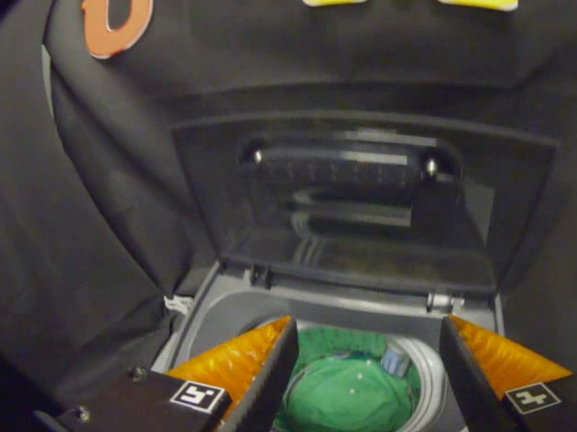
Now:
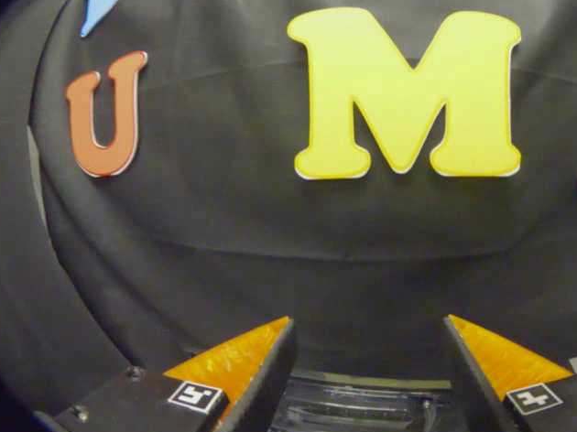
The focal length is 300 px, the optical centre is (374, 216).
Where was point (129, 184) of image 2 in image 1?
[139, 51]
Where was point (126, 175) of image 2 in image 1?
[137, 45]
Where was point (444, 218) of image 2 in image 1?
[447, 46]
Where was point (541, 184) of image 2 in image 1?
[543, 30]
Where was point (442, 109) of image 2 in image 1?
out of view
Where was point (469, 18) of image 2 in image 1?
out of view
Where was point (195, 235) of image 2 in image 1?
[202, 83]
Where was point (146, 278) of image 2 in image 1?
[151, 146]
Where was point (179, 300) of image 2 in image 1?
[184, 162]
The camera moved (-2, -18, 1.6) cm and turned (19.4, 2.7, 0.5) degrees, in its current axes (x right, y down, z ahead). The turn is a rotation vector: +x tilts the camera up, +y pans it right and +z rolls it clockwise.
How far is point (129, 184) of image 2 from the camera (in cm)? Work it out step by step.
Match in image 1: (139, 51)
Lens distortion: too large to triangulate
Estimated depth ≈ 48.3 cm
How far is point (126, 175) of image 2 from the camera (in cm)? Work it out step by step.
Match in image 1: (137, 45)
Lens distortion: too large to triangulate
Estimated depth ≈ 47.4 cm
